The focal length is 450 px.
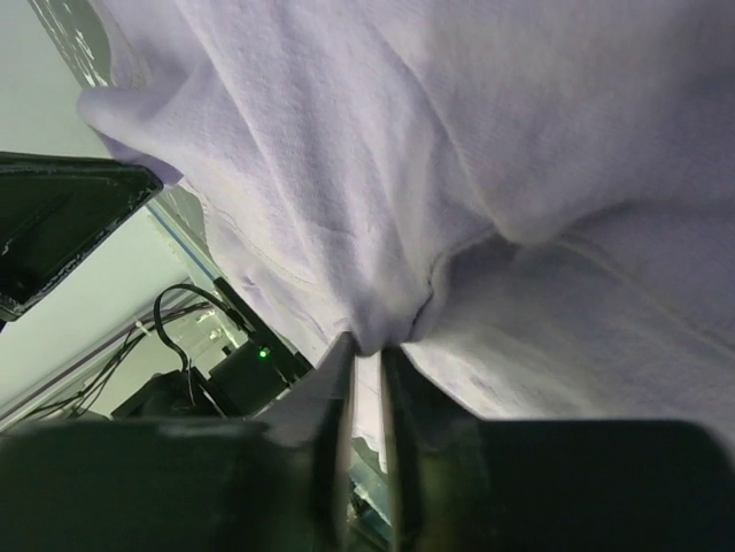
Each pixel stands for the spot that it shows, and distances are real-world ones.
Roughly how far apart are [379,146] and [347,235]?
2.7cm

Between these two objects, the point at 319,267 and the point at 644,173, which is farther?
the point at 319,267

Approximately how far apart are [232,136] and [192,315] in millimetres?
729

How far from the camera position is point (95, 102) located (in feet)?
0.603

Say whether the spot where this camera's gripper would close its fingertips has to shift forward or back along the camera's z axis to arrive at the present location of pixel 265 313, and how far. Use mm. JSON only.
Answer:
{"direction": "forward", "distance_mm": 192}

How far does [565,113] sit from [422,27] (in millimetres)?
27

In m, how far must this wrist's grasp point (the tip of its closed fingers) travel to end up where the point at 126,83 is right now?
0.168

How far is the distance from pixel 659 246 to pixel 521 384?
0.220ft

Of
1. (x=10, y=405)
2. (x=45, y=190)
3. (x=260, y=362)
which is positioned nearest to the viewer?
(x=45, y=190)

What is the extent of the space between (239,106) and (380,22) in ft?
0.149

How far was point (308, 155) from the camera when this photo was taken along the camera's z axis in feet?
0.348

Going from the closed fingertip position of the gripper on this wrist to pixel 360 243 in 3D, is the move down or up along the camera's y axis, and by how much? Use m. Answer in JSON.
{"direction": "up", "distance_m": 0.029}

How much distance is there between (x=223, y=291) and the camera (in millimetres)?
463

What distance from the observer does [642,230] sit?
0.067m

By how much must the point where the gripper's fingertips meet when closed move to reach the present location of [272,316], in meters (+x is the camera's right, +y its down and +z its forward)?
(-0.072, 0.007, 0.184)

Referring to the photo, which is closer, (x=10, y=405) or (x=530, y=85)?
(x=530, y=85)

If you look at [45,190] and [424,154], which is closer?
[424,154]

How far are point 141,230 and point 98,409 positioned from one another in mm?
325

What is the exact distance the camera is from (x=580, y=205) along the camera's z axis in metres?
0.070

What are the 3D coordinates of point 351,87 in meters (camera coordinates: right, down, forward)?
(-0.004, -0.039, 0.090)

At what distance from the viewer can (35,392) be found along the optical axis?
2.214 feet

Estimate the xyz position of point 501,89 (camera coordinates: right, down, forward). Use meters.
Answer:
(0.020, -0.030, 0.069)

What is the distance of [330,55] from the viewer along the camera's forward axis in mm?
88

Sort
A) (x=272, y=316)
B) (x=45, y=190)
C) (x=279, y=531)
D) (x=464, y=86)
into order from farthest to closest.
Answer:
(x=272, y=316) > (x=45, y=190) > (x=464, y=86) > (x=279, y=531)

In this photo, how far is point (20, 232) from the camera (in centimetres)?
19.6

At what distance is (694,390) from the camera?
79mm

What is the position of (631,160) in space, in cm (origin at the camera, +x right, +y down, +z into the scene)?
(3.5, -1.6, 6.0)
